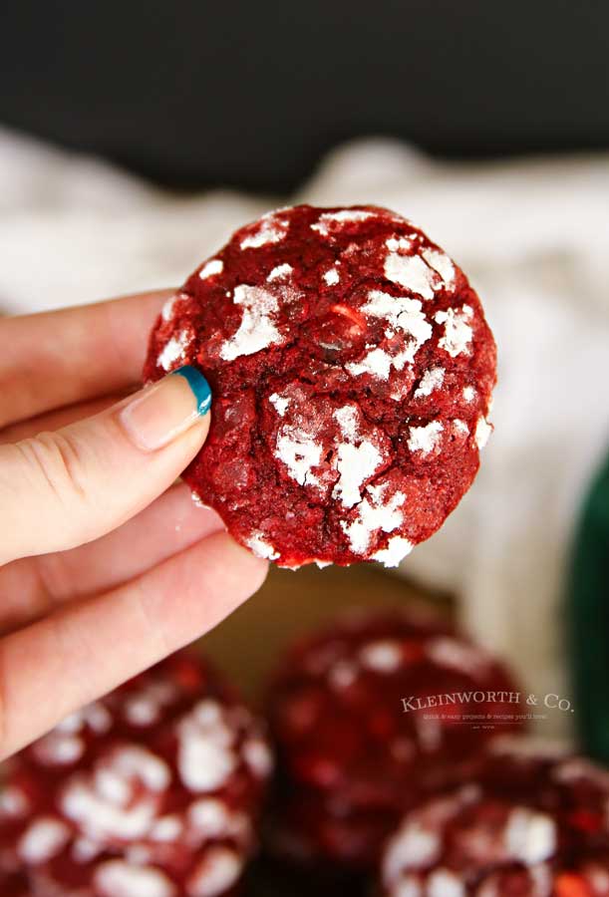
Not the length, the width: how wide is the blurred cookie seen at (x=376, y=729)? 59 mm
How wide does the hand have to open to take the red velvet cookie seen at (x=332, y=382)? 56 mm
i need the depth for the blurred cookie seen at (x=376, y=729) 287 mm
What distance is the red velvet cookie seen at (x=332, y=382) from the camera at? 214 mm
